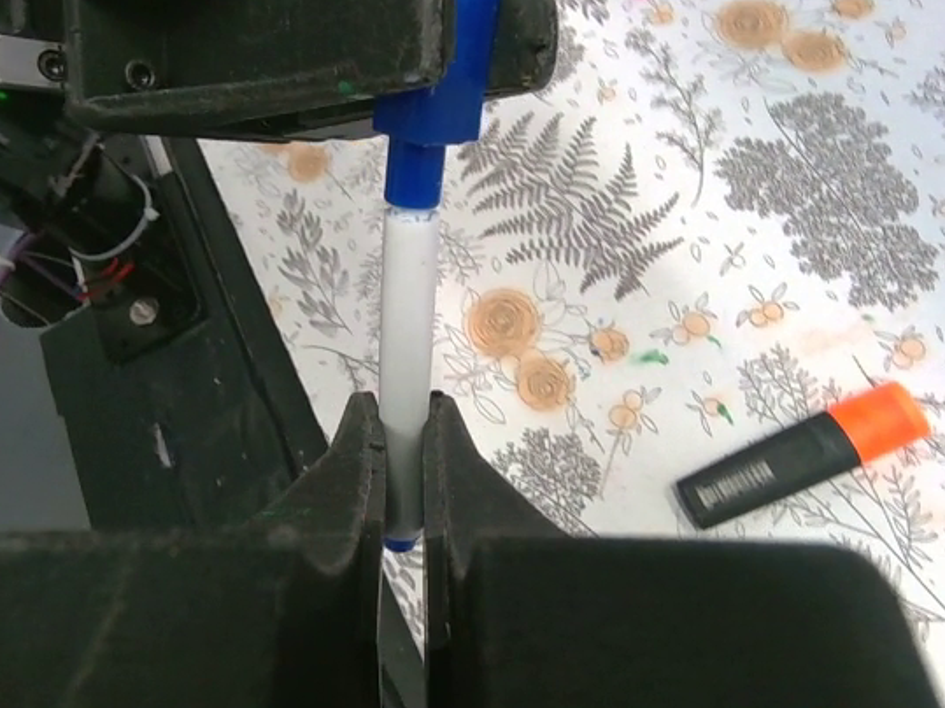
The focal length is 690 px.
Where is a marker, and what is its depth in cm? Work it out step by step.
Position in the image: (881, 419)
Endpoints: (682, 507), (917, 404)
Span in the image = sqrt((917 - 682)^2 + (507 - 404)^2) = 257 px
Physical span ≈ 10.9 cm
Depth = focal length * physical span / span in the image = 690 * 10.9 / 257 = 29.3 cm
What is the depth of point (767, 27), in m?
0.403
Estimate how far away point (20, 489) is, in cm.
41.1
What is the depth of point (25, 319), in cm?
46.2
